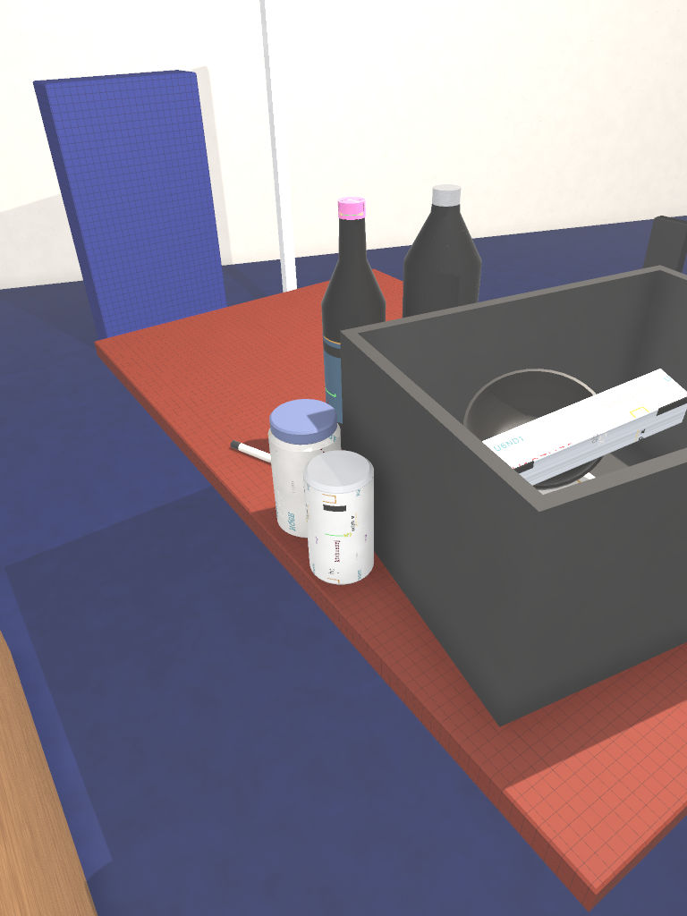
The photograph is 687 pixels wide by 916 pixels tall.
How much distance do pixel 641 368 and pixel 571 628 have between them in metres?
0.436

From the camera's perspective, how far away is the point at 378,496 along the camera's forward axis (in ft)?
2.102

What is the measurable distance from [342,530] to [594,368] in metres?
0.384

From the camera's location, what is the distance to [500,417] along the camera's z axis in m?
0.670

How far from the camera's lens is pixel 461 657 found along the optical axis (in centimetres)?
55.7

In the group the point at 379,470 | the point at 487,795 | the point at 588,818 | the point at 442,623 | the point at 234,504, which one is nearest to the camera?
the point at 588,818

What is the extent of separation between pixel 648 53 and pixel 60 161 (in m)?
2.942

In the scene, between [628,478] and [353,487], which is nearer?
[628,478]

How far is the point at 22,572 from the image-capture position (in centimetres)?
155.6

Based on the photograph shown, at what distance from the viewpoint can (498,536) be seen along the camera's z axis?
45.0 cm

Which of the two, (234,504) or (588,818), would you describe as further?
(234,504)

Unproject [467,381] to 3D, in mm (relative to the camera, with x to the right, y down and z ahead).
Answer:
(133, -82, 708)

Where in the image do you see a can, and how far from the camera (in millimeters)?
(340, 516), 601 millimeters

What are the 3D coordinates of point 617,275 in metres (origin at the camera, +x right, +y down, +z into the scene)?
(0.303, -0.201, 0.728)

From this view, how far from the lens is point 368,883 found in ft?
3.244

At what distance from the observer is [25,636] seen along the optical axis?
139.7 cm

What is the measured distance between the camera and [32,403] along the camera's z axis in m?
2.227

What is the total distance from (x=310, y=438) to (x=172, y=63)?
2.860 metres
